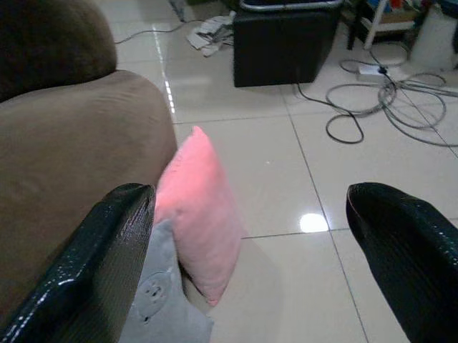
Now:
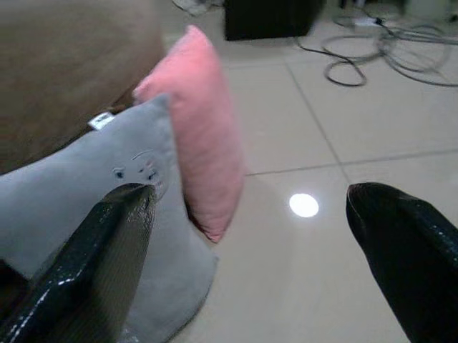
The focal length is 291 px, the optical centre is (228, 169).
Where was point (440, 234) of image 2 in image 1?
on the gripper
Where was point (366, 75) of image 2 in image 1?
[364, 131]
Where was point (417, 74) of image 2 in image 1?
[415, 132]
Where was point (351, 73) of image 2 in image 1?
[350, 129]
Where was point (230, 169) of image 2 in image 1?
[225, 249]
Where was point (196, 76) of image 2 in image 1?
[196, 187]
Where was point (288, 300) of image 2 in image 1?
out of view
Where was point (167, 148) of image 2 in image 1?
[169, 264]
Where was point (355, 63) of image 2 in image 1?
[355, 117]
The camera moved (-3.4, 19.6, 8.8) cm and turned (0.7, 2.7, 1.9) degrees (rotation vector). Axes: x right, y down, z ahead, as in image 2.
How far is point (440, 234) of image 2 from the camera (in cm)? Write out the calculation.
Match in image 1: it moves with the camera, so can't triangulate
Estimated depth: about 6.5 cm
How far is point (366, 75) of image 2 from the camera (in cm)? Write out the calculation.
Match in image 1: (364, 131)
Lens distortion: small
Without the rotation = (364, 131) rotated by (-0.7, -2.7, -1.9) degrees = (346, 131)
Shift in y = 131 - 75 = 56 px
Pixels from centre = 131 - 169 = -38 px
Depth = (focal length * move down - pixels from centre * move ahead) / shift = (291 * 19.6 - (-38) * 8.8) / 56 = (5703.6 - (-334.4)) / 56 = 6038 / 56 = 107.8 cm
